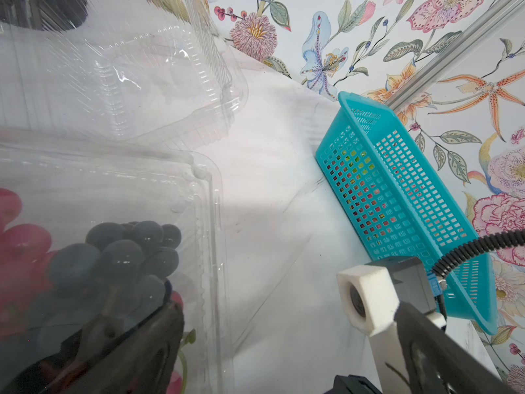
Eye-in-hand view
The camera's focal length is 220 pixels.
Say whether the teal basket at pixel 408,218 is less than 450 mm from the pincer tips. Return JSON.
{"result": true}
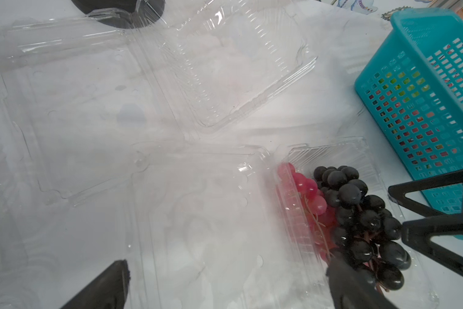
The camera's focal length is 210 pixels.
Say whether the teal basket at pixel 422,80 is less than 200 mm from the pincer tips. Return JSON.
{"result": false}
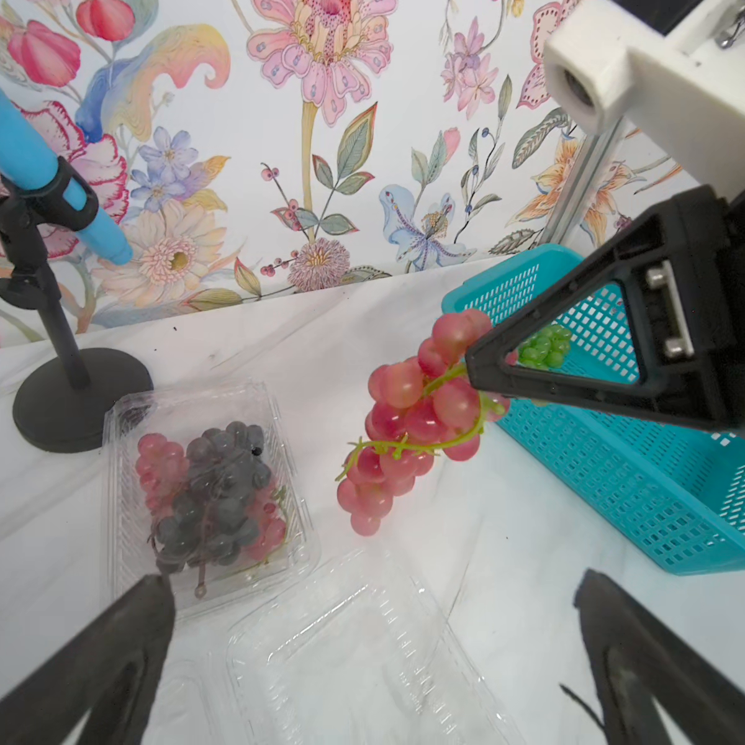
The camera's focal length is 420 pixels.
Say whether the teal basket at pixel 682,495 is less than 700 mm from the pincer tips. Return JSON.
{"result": true}
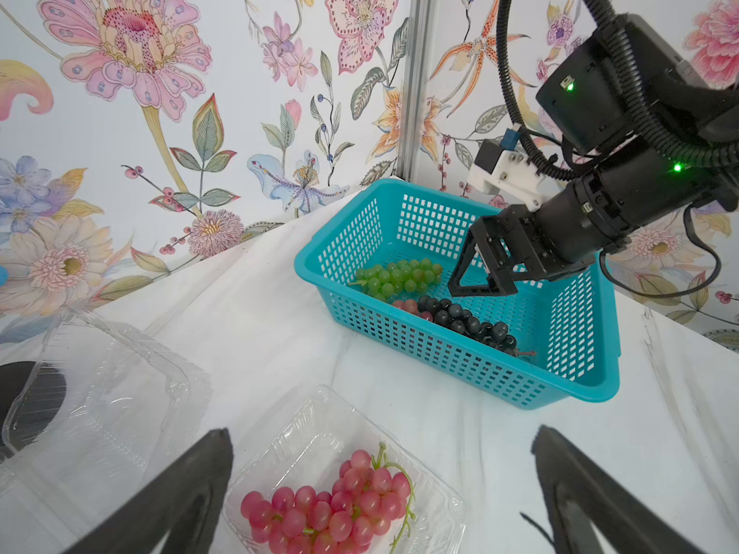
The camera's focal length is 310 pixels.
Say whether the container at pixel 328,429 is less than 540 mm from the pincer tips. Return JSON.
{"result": true}
